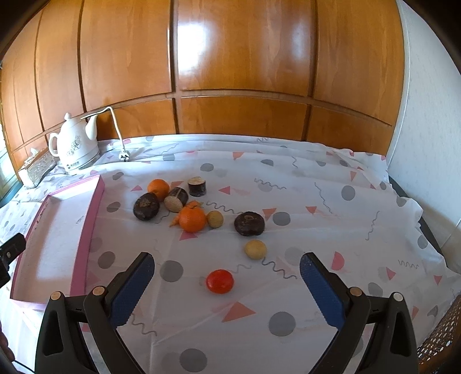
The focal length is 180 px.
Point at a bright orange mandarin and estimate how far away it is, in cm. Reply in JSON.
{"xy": [192, 219], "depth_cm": 24.2}
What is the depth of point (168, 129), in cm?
49.6
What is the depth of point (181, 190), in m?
0.284
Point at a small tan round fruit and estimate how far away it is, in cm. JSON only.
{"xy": [214, 218], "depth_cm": 25.5}
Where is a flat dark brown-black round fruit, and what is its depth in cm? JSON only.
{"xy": [249, 224], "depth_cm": 24.5}
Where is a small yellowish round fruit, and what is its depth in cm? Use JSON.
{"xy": [255, 249], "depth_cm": 21.6}
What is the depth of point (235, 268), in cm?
21.2
